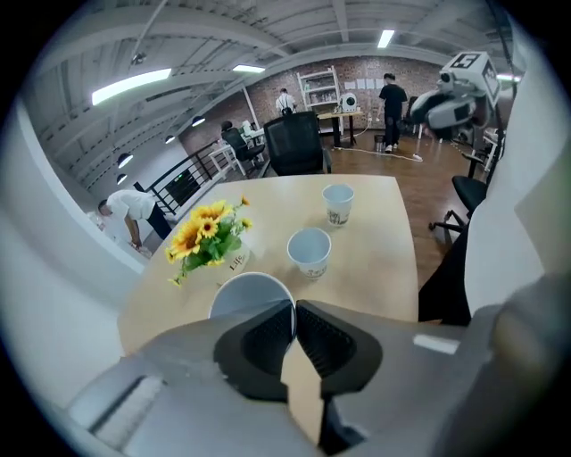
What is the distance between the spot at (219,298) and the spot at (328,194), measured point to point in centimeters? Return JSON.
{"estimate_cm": 31.1}
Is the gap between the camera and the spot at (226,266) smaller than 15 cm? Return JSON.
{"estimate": false}
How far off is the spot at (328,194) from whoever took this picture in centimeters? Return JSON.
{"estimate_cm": 32.3}
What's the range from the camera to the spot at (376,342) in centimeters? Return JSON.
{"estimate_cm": 4.4}
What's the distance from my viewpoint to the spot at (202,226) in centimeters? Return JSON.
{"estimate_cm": 21.7}
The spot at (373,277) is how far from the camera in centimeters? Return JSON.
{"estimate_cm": 23.5}
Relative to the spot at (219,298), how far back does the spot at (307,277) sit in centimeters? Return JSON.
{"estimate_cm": 15.4}
